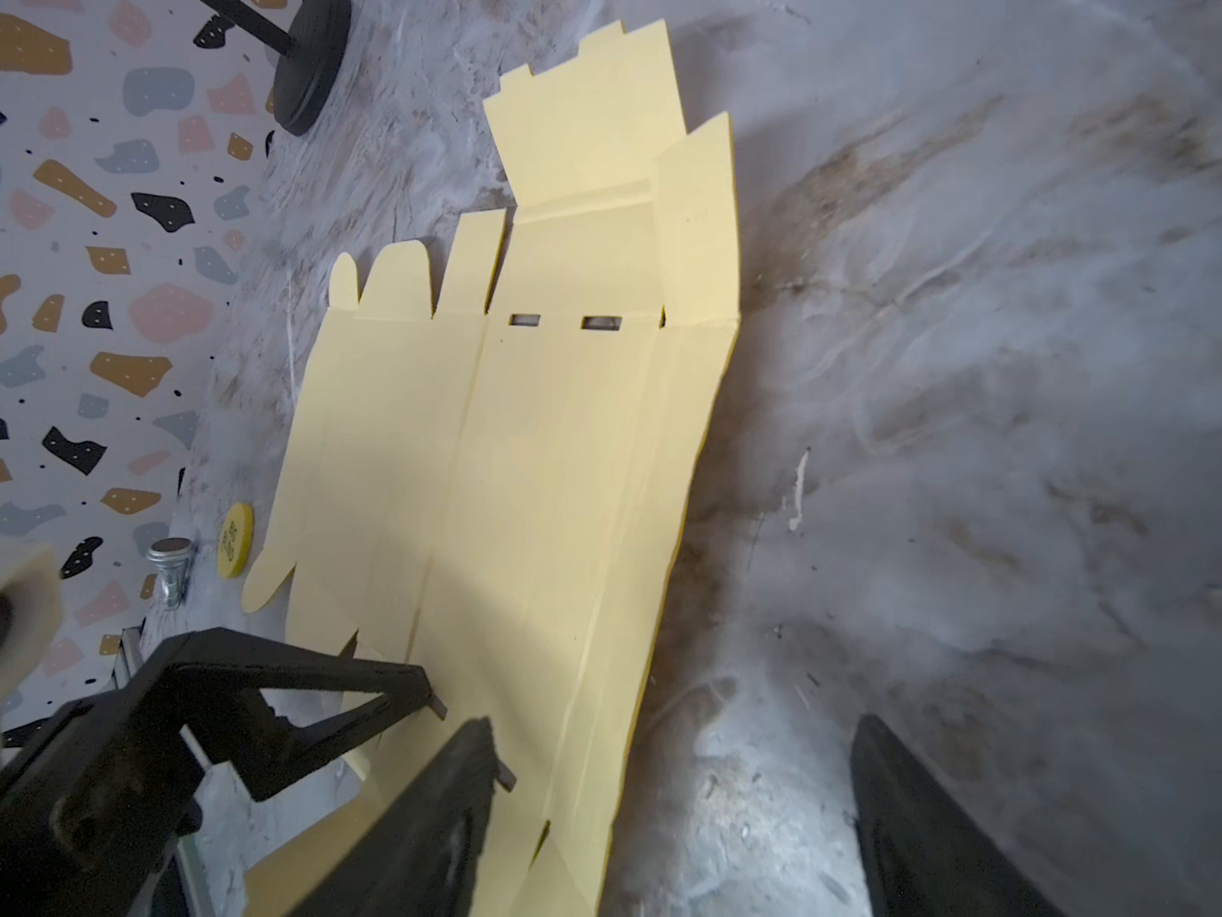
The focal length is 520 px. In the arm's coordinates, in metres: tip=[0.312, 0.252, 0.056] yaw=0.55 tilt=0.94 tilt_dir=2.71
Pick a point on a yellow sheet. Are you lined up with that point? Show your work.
Yellow sheet: at (495, 442)
Spot straight below the gripper: (767, 709)
Gap right in the image ~ -0.108 m
Gap up in the image ~ 0.079 m
Image right, in the arm's axes = (cos(yaw), sin(yaw)) = (cos(0.55), sin(0.55)) = (0.853, 0.523)
Image up, in the arm's axes = (-sin(yaw), cos(yaw)) = (-0.523, 0.853)
Move = gap right * image right + gap up * image up = -0.108 * (0.853, 0.523) + 0.079 * (-0.523, 0.853) = (-0.133, 0.011) m
Goal = tip + move = (0.312, 0.252) + (-0.133, 0.011) = (0.179, 0.263) m
Distance to move = sqrt((-0.133)**2 + 0.011**2) = 0.133 m
Lined up (within 0.02 m)? 0.133 >= 0.02, so no
